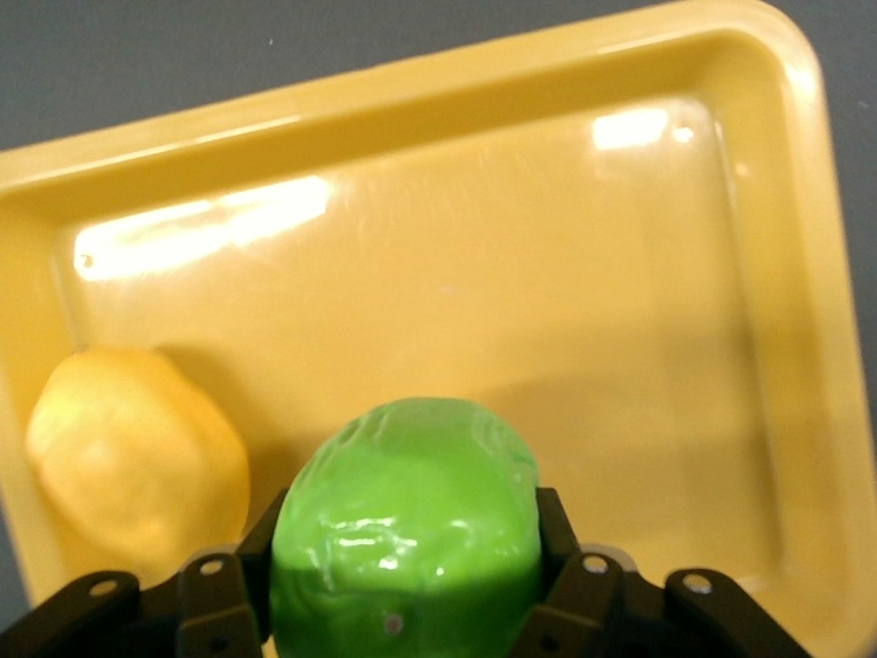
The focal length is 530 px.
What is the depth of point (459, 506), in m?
0.111
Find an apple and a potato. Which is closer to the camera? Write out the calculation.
Apple: pixel (404, 514), depth ≈ 10.9 cm
Potato: pixel (139, 454), depth ≈ 18.6 cm
Depths: 10.9 < 18.6
Closer: apple
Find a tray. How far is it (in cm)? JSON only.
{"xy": [548, 303], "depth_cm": 22.2}
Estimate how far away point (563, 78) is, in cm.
20.1
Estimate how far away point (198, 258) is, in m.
0.220
